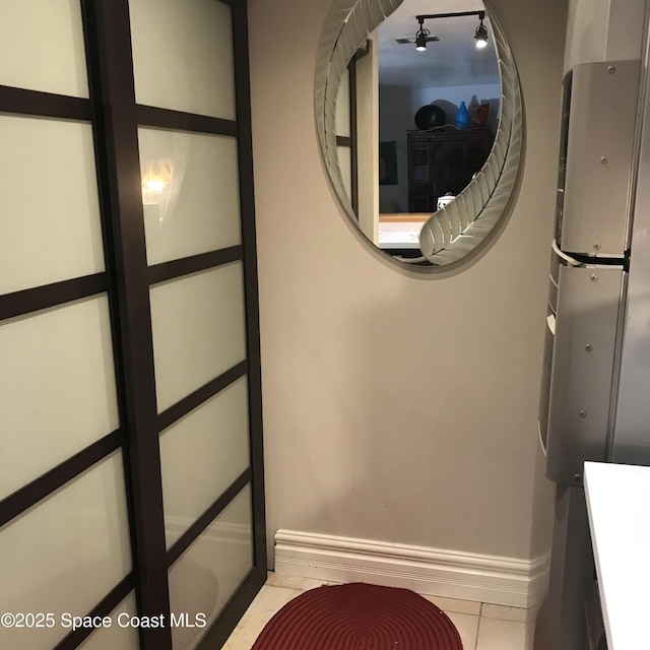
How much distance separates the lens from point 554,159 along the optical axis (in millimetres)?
1911

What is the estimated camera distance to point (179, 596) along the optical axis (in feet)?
6.01

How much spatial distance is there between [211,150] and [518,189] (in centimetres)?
85

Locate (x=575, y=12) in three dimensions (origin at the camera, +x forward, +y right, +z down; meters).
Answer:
(1.31, 0.47, -0.58)

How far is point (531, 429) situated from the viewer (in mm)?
2102

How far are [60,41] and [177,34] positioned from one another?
45cm

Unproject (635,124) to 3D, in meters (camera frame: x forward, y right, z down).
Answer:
(1.16, 0.51, -0.33)

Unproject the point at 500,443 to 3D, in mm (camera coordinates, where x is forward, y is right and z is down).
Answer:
(2141, 535, 361)

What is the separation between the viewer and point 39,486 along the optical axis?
1.30 meters

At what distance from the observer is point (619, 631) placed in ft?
2.68

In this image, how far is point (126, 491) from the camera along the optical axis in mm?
1600

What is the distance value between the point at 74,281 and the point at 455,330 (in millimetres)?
1140

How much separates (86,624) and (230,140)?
1.30 metres

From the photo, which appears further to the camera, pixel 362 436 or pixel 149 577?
pixel 362 436

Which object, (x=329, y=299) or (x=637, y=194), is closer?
(x=637, y=194)

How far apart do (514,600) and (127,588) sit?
1225mm

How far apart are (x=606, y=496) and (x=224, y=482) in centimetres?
123

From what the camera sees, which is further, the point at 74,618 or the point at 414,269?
the point at 414,269

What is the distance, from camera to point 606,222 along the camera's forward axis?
3.95 ft

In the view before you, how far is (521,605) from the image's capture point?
2184 millimetres

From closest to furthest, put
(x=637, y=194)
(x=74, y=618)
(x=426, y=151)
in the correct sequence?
(x=637, y=194)
(x=74, y=618)
(x=426, y=151)

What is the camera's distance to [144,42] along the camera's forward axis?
1576 millimetres

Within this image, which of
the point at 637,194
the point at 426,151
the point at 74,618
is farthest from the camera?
the point at 426,151
